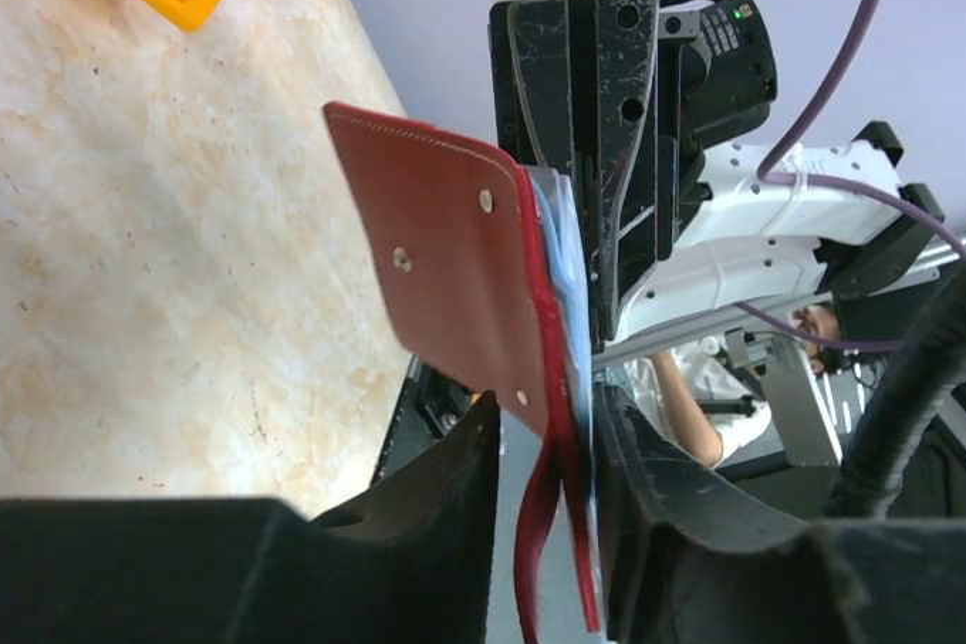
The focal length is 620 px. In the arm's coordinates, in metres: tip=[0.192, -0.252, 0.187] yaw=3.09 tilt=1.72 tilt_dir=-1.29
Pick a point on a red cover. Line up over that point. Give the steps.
Red cover: pixel (441, 188)
Spot straight below the gripper: (14, 592)
Error right in the image ≈ -0.054 m (as if seen from straight overhead; perspective puts the point's pixel right of the landing spot)
Error up in the image ≈ 0.016 m
Image right, in the arm's axes = (cos(yaw), sin(yaw)) = (cos(3.09), sin(3.09)) = (-0.999, 0.052)
Image up, in the arm's axes = (-sin(yaw), cos(yaw)) = (-0.052, -0.999)
Move = error right × image right + error up × image up = -0.054 × (-0.999, 0.052) + 0.016 × (-0.052, -0.999) = (0.053, -0.019) m
New position = tip + move = (0.192, -0.252) + (0.053, -0.019) = (0.245, -0.271) m
Distance to move = √(0.053² + (-0.019)²) = 0.056 m
Lined up already (within 0.02 m)? 0.056 ≥ 0.02, so no
